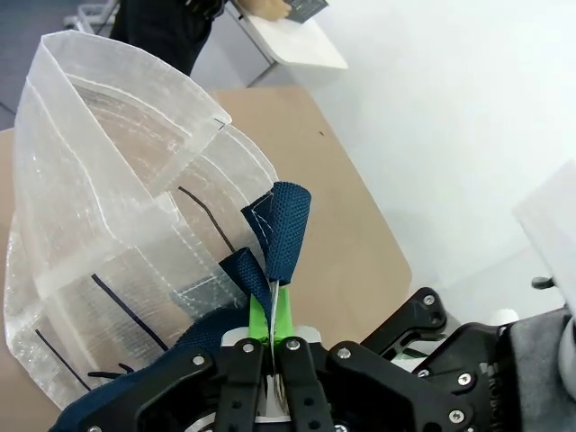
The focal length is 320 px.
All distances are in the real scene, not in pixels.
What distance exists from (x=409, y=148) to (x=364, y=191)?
56.6 cm

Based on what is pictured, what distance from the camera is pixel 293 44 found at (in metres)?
0.89

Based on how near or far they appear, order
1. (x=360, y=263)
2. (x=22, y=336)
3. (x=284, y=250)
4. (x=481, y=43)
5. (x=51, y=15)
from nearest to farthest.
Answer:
(x=284, y=250) < (x=22, y=336) < (x=360, y=263) < (x=481, y=43) < (x=51, y=15)

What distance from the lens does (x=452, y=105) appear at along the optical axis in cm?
108.6

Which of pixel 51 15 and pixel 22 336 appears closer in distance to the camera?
pixel 22 336

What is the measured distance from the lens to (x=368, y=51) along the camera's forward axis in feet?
3.87

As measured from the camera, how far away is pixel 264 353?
0.358 feet

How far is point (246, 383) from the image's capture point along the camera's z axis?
0.296 ft

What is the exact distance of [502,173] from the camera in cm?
106.1

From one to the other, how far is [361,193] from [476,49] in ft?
2.66

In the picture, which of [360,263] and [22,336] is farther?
[360,263]

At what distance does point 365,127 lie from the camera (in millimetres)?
1293

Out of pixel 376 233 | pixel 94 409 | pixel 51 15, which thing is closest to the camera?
pixel 94 409

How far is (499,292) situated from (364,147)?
87.8 cm

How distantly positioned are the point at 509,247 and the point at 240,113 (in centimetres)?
116.2

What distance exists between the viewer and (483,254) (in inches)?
47.10

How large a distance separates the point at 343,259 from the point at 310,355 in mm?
509

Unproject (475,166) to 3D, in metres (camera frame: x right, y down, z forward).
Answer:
(0.704, -0.256, 1.114)

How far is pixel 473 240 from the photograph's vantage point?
1205 millimetres

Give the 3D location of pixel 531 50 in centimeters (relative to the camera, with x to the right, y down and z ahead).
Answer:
(87.7, -67.3, 83.8)

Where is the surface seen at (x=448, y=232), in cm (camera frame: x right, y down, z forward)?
(64.3, 0.0, 125.5)

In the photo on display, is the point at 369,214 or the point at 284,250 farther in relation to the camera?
the point at 369,214

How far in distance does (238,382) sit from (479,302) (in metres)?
1.49
